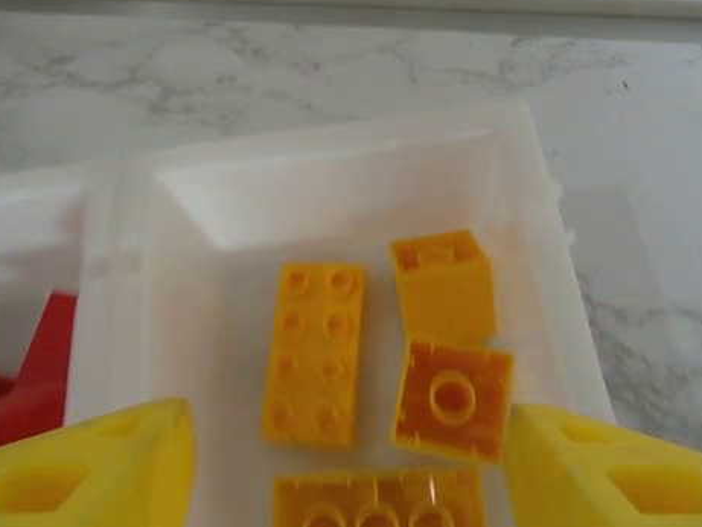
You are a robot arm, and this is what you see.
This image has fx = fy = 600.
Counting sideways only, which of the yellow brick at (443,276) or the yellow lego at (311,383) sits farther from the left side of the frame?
the yellow brick

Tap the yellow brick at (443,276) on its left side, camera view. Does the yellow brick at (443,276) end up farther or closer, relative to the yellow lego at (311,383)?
farther

